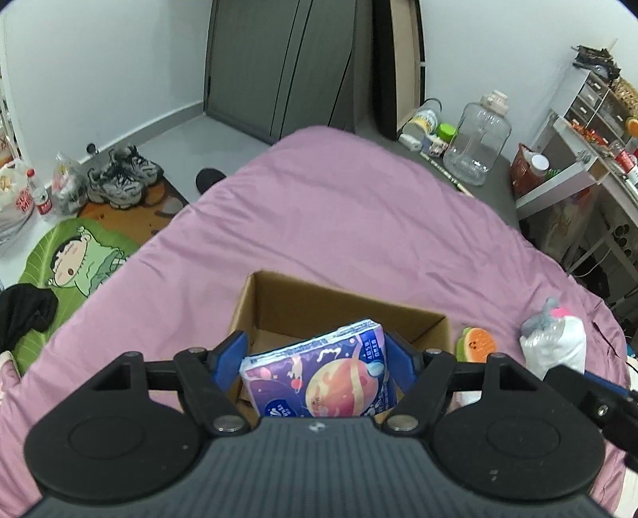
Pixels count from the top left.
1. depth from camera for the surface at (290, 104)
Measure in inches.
42.8 inches.
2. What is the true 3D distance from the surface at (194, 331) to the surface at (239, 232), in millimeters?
126 millimeters.
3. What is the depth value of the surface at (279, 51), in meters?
0.936 meters.
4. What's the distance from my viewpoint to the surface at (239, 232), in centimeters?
32.7 centimeters.
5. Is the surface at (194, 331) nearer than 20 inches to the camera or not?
Yes.
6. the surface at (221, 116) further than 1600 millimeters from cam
No.
